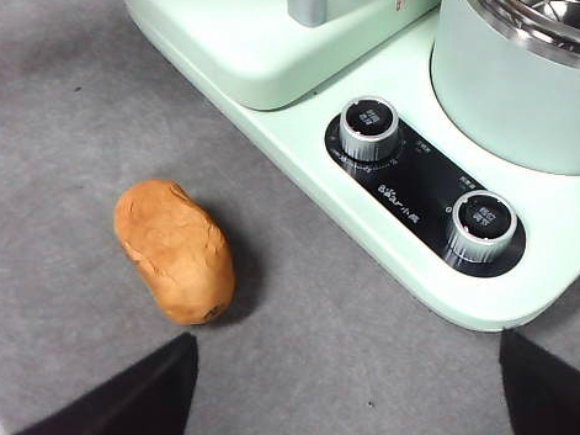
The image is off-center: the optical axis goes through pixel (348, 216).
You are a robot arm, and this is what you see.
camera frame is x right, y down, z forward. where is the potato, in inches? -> (-3.8, 0.6, 12.0)
